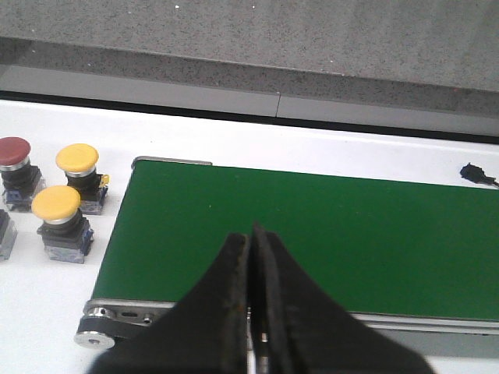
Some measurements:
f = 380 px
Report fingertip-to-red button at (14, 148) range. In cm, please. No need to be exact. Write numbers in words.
Thirty-four centimetres

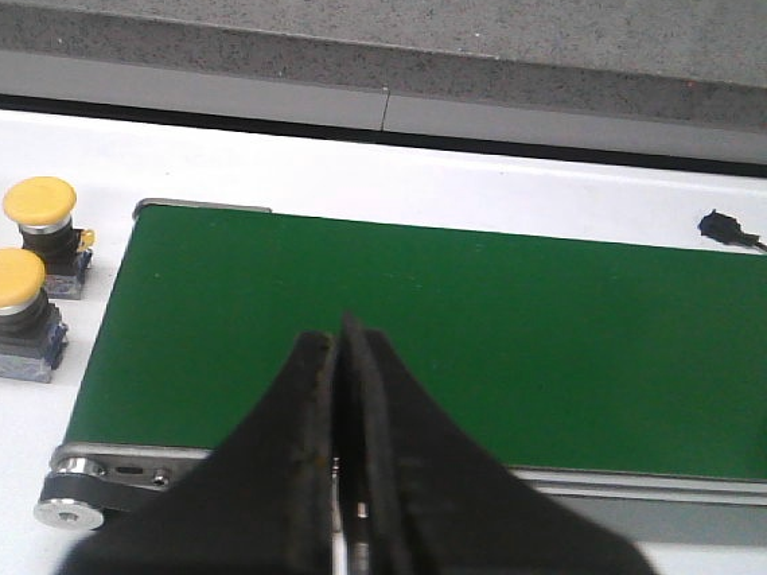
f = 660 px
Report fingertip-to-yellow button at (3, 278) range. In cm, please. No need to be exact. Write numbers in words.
Twenty-seven centimetres

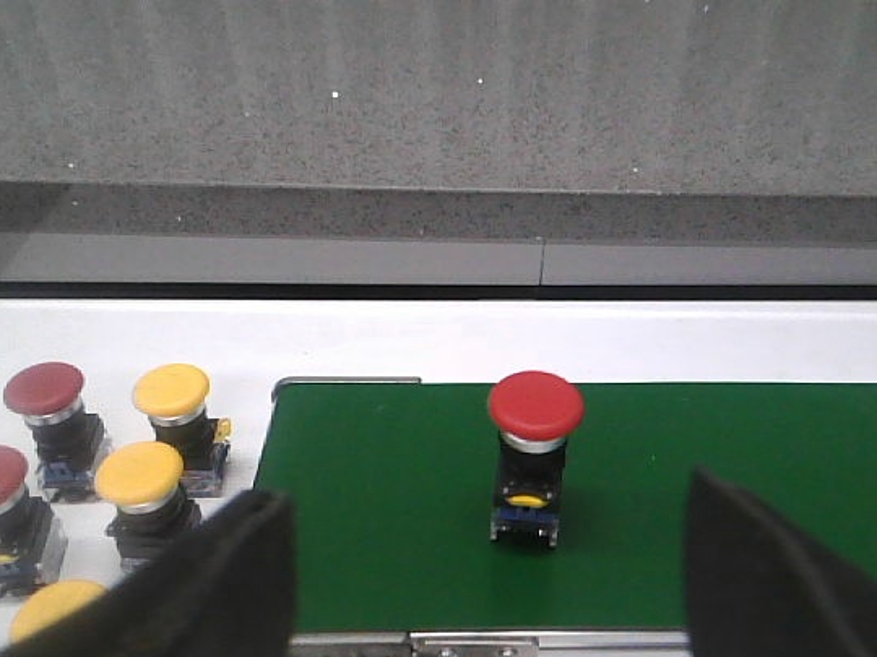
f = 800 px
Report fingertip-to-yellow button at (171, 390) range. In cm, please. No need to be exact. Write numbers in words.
Thirty-four centimetres

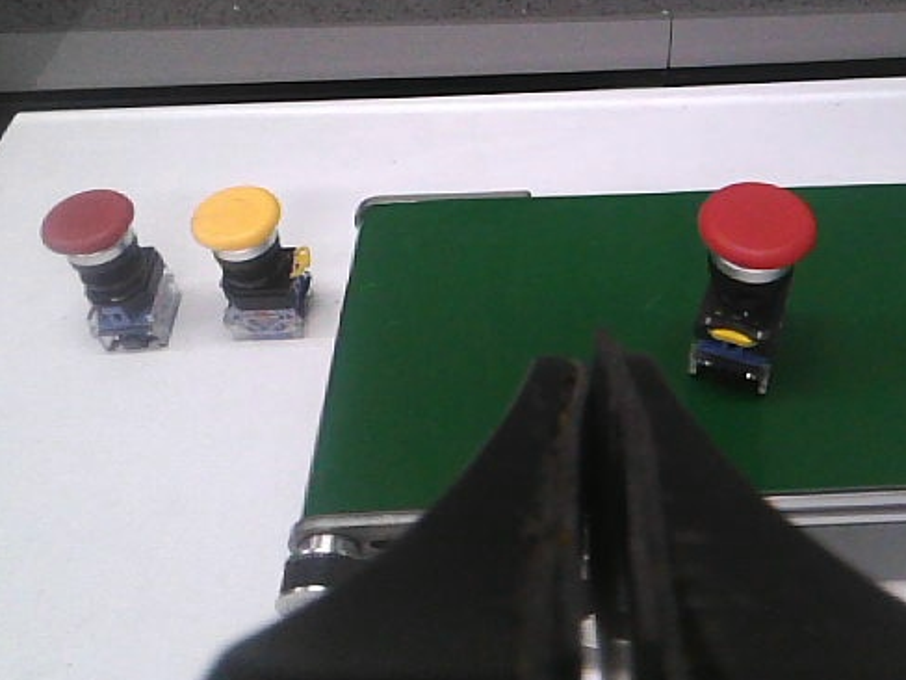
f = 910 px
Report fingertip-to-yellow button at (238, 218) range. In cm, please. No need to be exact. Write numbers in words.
Thirty-two centimetres

